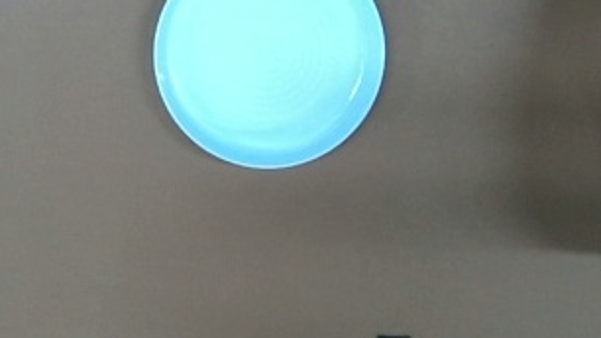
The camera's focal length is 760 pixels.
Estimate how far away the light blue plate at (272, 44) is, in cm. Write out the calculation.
True size ~ 18.5 cm
Edge pixels: (154, 53), (383, 53)
Apparent size = 383 - 154 = 229 px
Depth = focal length * true size / apparent size = 760 * 18.5 / 229 = 61.4 cm
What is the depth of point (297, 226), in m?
0.648
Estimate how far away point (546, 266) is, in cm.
65.4
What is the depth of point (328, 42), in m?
0.625
